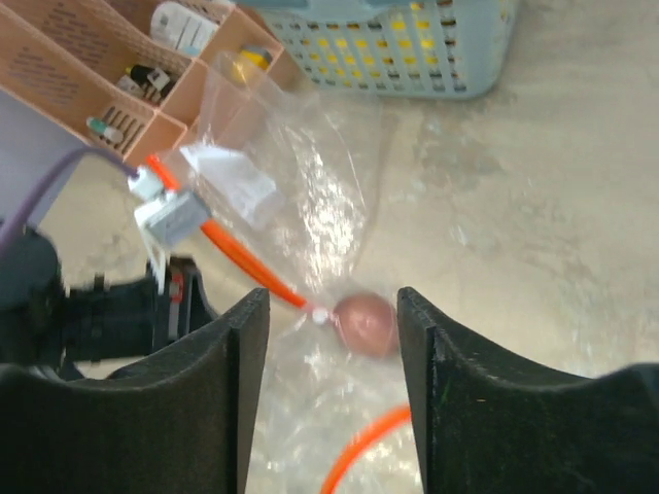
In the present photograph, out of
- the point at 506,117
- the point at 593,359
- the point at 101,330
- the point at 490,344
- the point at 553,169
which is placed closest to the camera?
the point at 490,344

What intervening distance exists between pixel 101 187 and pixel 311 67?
0.391 metres

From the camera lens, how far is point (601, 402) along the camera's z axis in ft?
0.135

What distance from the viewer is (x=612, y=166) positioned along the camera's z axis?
365mm

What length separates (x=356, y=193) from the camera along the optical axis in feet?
1.490

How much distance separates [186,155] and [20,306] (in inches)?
9.10

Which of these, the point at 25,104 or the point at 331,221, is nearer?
the point at 331,221

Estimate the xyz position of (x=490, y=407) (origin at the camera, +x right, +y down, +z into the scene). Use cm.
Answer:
(2.4, 2.4, 6.3)

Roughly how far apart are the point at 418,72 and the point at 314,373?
32.1cm

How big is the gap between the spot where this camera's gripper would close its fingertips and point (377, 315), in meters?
0.223

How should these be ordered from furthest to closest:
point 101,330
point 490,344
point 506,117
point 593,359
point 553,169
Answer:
point 506,117 > point 553,169 > point 593,359 > point 101,330 > point 490,344

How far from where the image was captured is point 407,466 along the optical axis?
1.149 ft

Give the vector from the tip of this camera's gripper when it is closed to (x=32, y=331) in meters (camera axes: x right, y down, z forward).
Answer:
(-0.176, 0.031, 0.083)

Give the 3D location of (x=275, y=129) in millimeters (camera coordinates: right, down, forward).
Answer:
(-80, -161, 528)

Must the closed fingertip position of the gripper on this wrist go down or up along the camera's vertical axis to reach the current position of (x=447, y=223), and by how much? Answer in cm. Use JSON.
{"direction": "up", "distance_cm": 4.5}

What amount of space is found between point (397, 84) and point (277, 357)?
1.050 ft

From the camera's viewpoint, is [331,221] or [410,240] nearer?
[410,240]

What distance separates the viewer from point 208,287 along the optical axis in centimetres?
48.9

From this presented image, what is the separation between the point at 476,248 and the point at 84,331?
33.2 centimetres

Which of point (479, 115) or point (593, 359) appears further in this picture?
point (479, 115)

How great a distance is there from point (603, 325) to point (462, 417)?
32.1 centimetres

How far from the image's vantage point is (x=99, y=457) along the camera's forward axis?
51 millimetres

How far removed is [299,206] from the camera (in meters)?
0.476

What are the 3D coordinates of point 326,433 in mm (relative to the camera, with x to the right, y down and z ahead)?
(-9, 173, 384)

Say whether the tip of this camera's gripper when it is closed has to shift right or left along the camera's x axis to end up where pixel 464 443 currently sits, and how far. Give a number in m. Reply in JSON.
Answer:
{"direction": "right", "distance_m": 0.026}

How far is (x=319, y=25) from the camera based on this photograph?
0.380 metres

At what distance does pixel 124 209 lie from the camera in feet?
1.929
